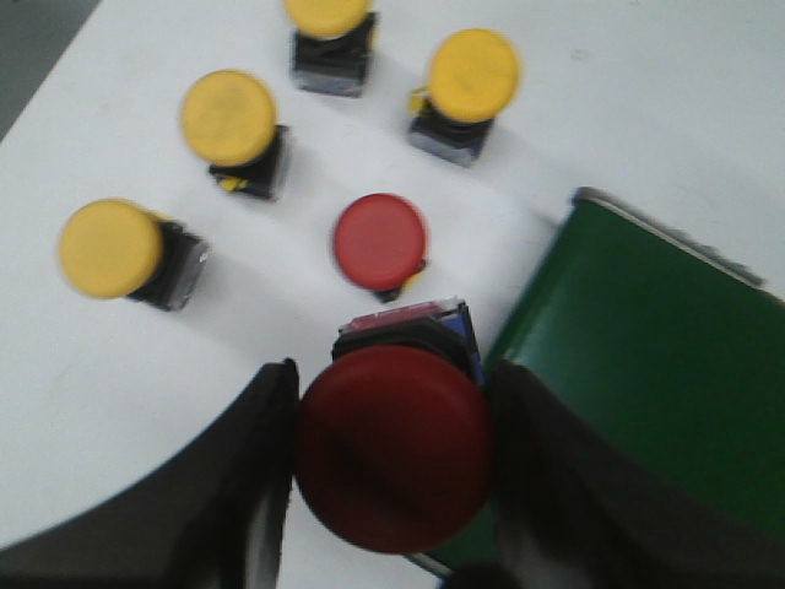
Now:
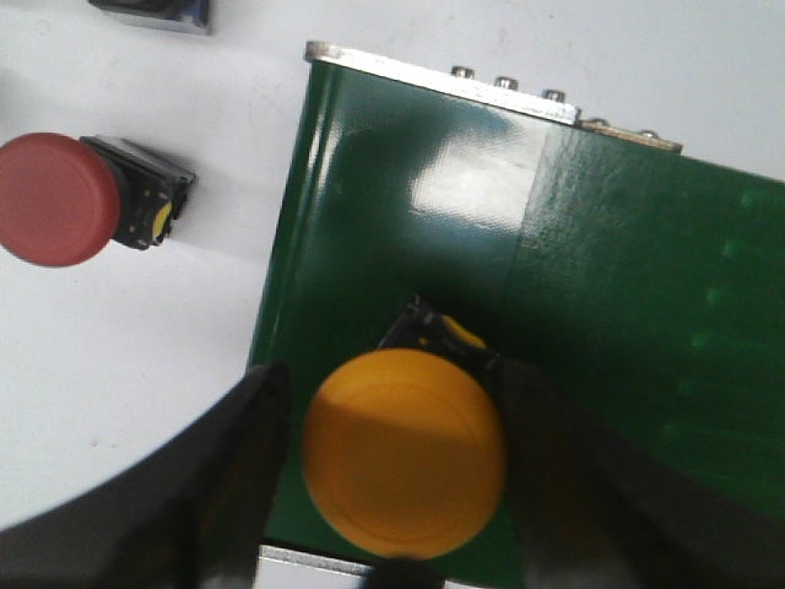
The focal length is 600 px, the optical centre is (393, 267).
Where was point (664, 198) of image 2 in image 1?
out of view
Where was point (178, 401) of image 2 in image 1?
hidden
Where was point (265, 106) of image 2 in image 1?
[489, 225]
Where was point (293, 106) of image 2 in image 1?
[510, 230]
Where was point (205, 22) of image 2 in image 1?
[472, 158]
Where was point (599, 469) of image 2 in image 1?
on the gripper
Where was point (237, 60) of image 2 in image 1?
[478, 189]
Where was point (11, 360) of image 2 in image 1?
[229, 363]
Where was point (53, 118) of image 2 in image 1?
[333, 192]
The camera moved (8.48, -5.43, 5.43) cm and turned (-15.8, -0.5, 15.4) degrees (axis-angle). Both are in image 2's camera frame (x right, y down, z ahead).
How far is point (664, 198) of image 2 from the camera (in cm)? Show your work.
In image 1: out of view, so can't triangulate
Estimated depth ≈ 18.2 cm
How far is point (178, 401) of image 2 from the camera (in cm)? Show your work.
In image 1: hidden, so can't triangulate
Estimated depth ≈ 26.0 cm
